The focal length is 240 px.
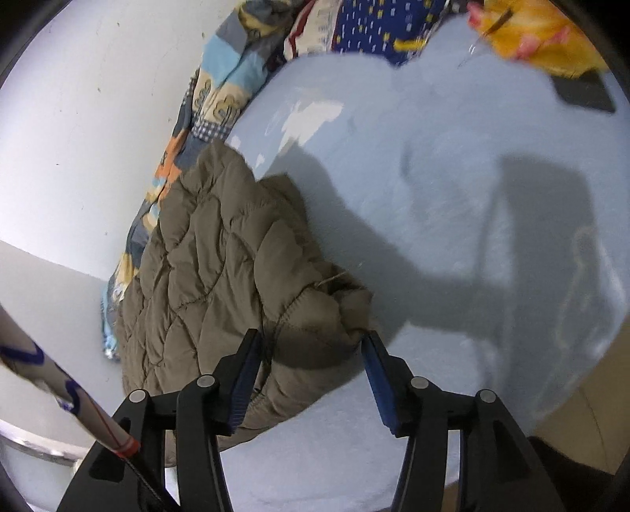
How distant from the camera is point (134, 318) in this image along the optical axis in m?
0.274

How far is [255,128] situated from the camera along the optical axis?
1.533 feet

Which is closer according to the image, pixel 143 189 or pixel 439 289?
pixel 439 289

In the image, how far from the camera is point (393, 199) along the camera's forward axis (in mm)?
185

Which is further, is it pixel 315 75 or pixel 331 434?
pixel 315 75

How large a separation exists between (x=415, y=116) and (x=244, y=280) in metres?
0.223

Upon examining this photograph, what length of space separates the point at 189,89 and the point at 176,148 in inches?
8.59

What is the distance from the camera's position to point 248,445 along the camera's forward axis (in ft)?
0.743

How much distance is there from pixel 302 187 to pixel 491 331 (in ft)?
0.785

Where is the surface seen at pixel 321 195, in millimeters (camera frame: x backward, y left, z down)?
(-245, -10, -80)

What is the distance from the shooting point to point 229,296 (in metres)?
0.165

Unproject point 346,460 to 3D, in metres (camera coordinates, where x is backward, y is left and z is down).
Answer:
(-0.155, -0.029, 0.156)

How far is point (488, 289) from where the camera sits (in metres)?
0.122

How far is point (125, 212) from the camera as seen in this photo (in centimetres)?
100.5

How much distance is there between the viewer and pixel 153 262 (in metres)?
0.244

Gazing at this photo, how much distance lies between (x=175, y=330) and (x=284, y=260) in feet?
0.419

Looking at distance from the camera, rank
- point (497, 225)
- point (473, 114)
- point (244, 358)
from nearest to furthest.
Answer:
point (244, 358) → point (497, 225) → point (473, 114)

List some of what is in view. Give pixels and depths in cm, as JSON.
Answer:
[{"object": "patchwork blanket", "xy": [214, 91], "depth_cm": 52.2}, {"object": "quilted jacket", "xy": [221, 259], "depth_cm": 18.2}]
